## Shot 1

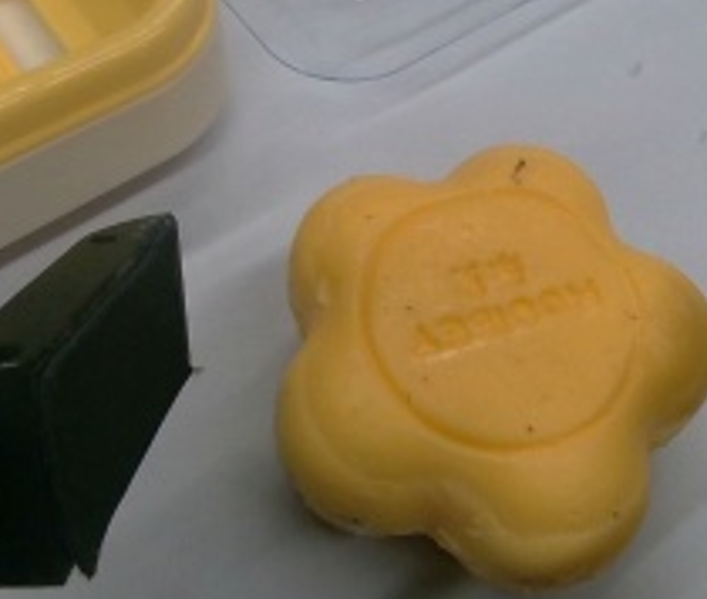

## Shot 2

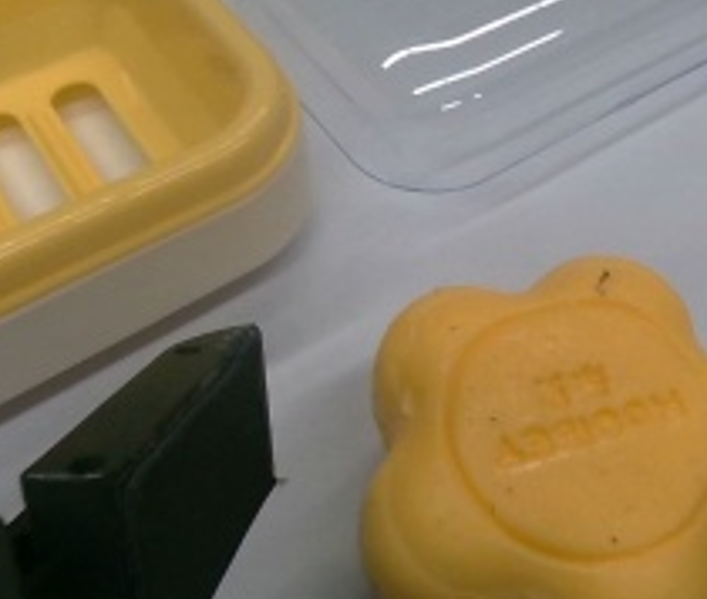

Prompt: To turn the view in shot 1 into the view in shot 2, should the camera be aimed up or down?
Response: up

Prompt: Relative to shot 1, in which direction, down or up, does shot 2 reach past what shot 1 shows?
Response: up

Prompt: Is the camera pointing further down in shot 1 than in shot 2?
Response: yes

